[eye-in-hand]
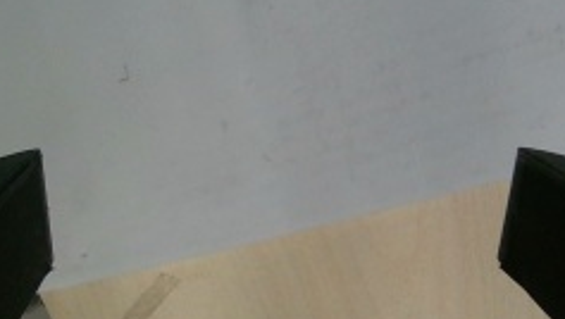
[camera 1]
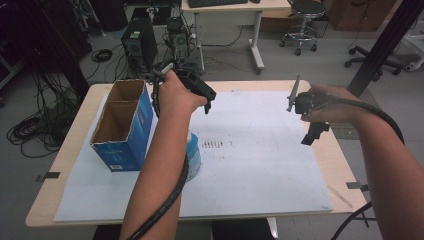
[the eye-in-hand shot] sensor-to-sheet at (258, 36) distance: 24.3 cm
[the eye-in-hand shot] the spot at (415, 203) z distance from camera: 28.1 cm
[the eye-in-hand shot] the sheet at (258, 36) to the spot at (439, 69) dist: 8.9 cm
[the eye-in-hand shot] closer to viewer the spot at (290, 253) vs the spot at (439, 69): the spot at (439, 69)
